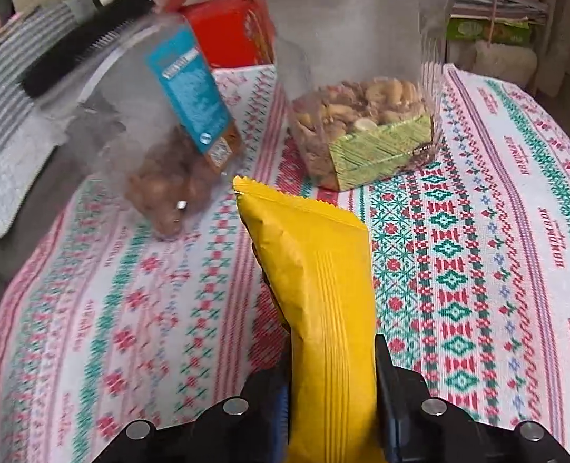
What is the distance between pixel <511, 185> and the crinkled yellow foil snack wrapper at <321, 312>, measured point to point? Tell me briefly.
Estimated: 0.167 meters.
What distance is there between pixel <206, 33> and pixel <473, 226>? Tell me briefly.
Looks like 0.698 meters.
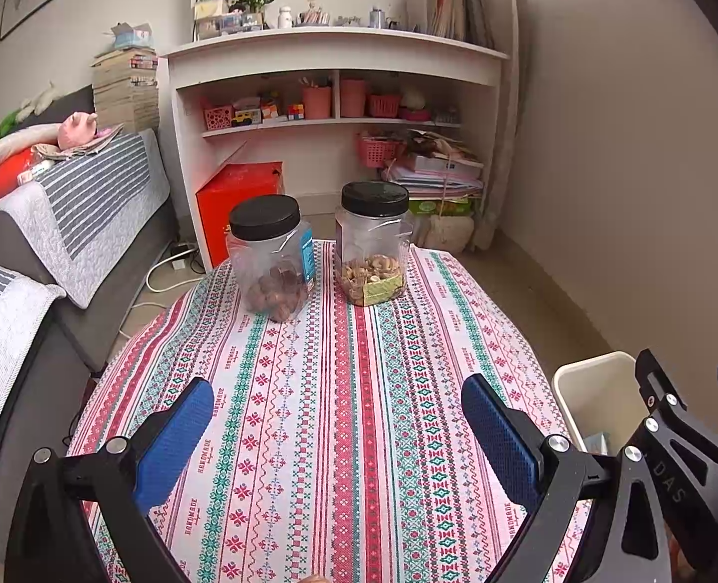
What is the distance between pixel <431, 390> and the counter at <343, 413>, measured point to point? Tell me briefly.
Estimated: 0.108 meters.
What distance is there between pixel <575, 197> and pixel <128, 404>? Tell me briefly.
Looks like 1.097 meters.
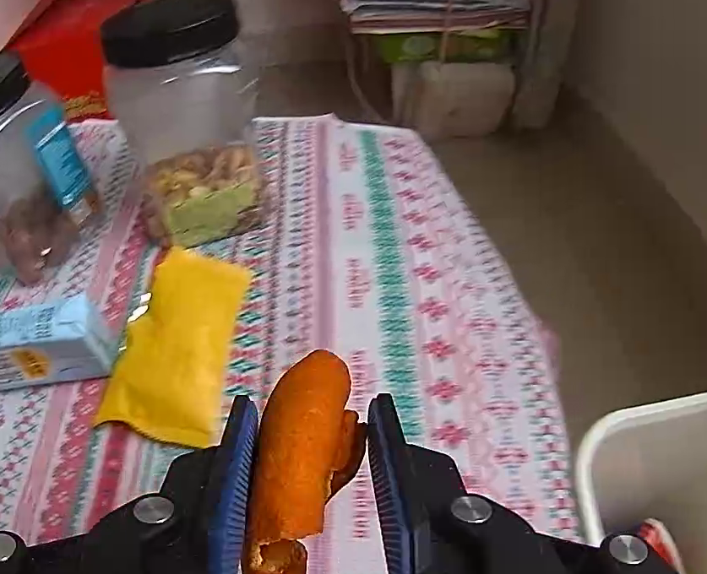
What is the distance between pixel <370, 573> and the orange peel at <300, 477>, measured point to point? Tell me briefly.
Estimated: 0.161 meters.
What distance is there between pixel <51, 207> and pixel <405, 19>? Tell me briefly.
Looks like 0.662 meters.
